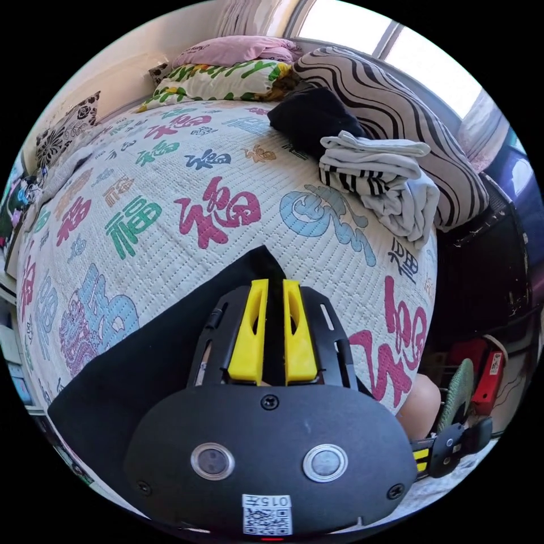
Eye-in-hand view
please estimate depth for the spot at pixel [298, 157] around 0.308 meters
How far are the spot at pixel [263, 156] and the spot at pixel [205, 271] from each other? around 0.280 meters
Who is nearer to the camera, the spot at pixel [379, 188] or the spot at pixel [150, 243]? the spot at pixel [150, 243]
Next: the spot at pixel [263, 156] or the spot at pixel [205, 271], which is closer to the camera? the spot at pixel [205, 271]
